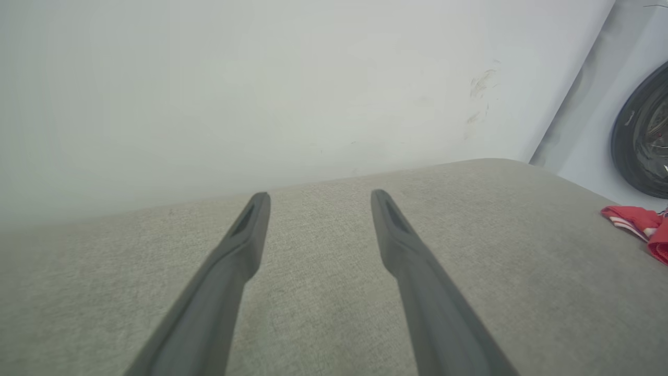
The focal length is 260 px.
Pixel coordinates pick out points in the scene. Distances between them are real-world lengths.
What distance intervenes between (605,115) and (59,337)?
49.24 inches

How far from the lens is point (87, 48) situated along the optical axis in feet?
0.90

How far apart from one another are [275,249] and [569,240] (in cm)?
29.9

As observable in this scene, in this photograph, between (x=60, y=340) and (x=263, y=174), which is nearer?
(x=60, y=340)

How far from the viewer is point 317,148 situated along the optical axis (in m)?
0.49

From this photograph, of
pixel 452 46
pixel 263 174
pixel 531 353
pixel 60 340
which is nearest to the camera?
pixel 60 340

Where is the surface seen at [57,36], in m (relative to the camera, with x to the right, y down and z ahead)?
(-0.297, -0.153, 0.258)

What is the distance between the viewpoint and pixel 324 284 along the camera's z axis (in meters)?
0.18

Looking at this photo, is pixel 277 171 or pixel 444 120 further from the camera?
pixel 444 120

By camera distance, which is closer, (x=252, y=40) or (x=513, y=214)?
(x=513, y=214)

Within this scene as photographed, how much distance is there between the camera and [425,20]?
466mm

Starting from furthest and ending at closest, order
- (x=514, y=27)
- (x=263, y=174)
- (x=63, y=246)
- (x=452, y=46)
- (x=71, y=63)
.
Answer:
(x=514, y=27)
(x=452, y=46)
(x=263, y=174)
(x=71, y=63)
(x=63, y=246)

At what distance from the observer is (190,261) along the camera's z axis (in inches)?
7.26

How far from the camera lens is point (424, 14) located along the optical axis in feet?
1.51

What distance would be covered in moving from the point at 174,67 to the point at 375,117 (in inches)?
13.73

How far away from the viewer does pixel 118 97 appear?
1.021 ft

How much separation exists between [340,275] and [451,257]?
0.10 m

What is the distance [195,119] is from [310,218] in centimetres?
24.4

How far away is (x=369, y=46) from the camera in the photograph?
0.44m

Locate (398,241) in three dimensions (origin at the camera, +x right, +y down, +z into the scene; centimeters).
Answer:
(2.0, 1.9, 7.7)

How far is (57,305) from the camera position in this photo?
0.14 meters

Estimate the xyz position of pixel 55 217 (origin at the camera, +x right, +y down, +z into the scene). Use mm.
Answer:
(-383, 55, 336)

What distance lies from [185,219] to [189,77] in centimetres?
20.7
